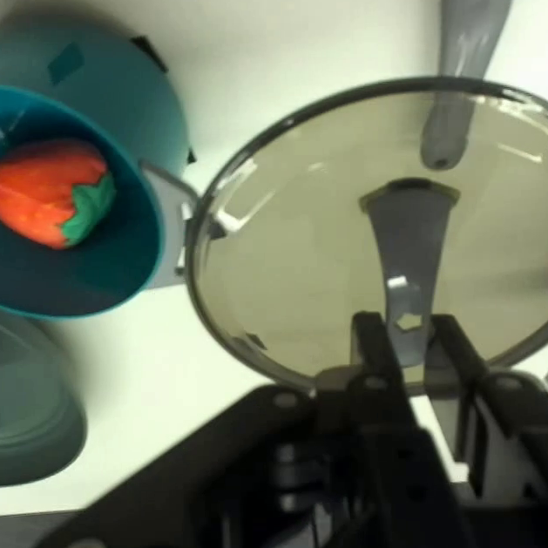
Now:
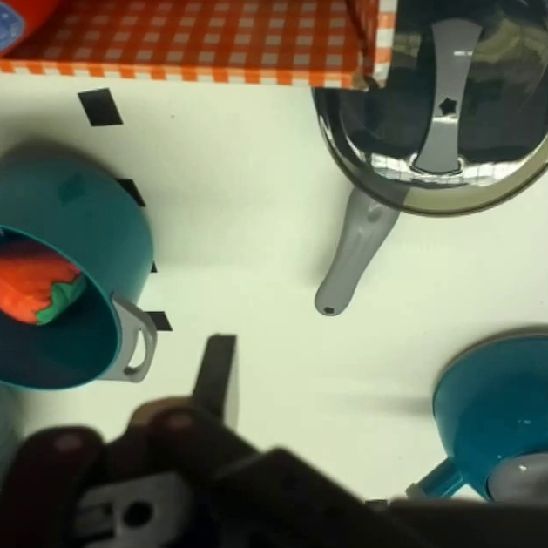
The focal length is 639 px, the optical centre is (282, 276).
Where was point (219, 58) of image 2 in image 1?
out of view
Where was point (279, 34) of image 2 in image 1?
out of view
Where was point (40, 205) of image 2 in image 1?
[32, 64]
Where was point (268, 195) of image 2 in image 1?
[317, 21]
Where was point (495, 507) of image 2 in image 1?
on the gripper
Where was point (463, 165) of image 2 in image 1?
out of view
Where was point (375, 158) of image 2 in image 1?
out of view
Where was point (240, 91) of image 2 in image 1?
out of view
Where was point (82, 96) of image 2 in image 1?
out of view
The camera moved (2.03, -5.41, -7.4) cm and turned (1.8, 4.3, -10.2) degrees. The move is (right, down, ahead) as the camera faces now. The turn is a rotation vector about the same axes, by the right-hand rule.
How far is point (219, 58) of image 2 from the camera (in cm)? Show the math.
Same point in image 1: out of view, so can't triangulate
Depth by eye ≈ 21.2 cm
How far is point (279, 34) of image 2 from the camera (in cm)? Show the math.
Same point in image 1: out of view, so can't triangulate
Depth by eye ≈ 22.0 cm
